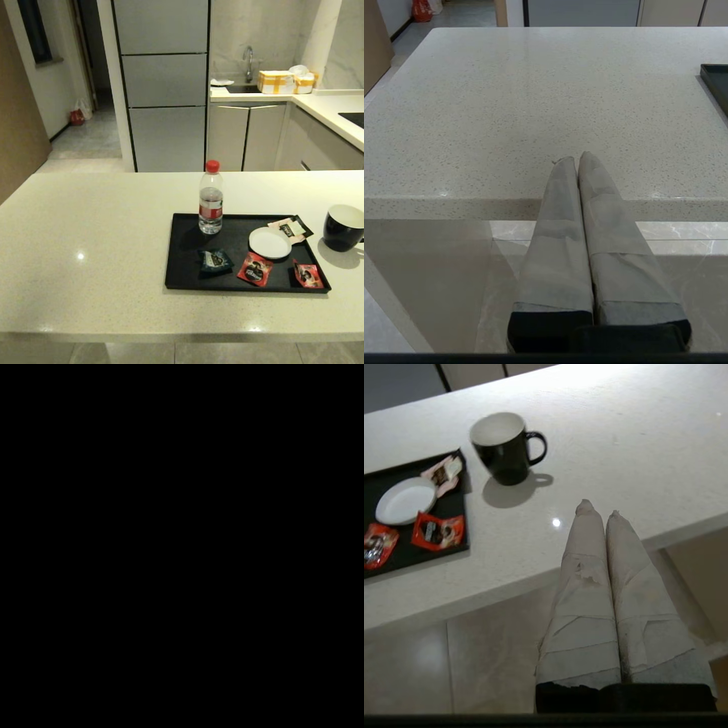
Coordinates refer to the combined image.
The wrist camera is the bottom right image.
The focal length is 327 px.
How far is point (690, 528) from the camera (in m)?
0.490
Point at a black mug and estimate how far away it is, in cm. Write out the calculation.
Location: (505, 447)
Opposite edges: (476, 421), (529, 467)
Apparent span = sqrt((529 - 476)**2 + (467 - 421)**2) = 70 px
Real span ~ 10.8 cm
Depth = focal length * real span / apparent span = 327 * 10.8 / 70 = 50.5 cm
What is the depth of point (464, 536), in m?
0.489
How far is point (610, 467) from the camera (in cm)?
56.7
